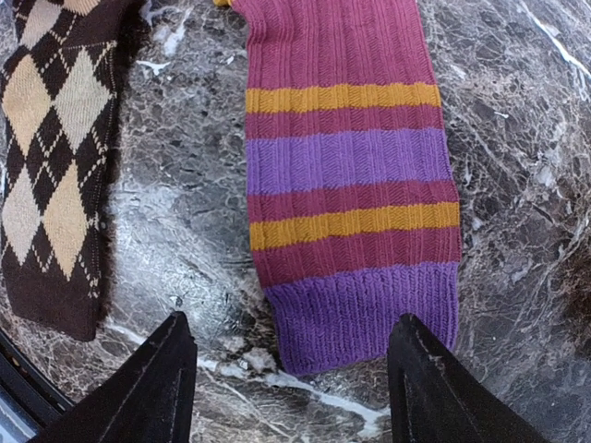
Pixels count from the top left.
Input: Is the fabric at (354, 207) to the gripper's left or to its right? Return JSON.
Output: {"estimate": "right"}
Input: If the end effector travels 100 millimetres straight along where it's pointed, does it stop short of the fabric at (354, 207)? Return JSON.
Output: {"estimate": false}
